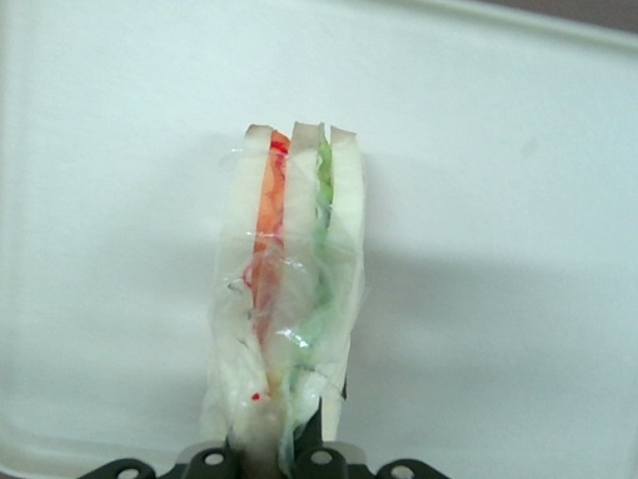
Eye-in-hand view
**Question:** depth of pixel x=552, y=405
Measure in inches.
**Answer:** Approximately 10.4 inches.

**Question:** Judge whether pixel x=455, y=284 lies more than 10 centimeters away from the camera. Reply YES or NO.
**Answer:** YES.

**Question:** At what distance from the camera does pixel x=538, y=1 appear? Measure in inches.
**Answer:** Approximately 9.3 inches.

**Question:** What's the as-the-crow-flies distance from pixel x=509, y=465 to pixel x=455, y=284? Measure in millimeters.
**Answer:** Approximately 113 millimeters.

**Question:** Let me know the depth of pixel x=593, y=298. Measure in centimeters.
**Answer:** Approximately 25.6 centimeters.

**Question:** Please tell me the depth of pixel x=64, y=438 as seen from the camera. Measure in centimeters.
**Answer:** Approximately 25.5 centimeters.

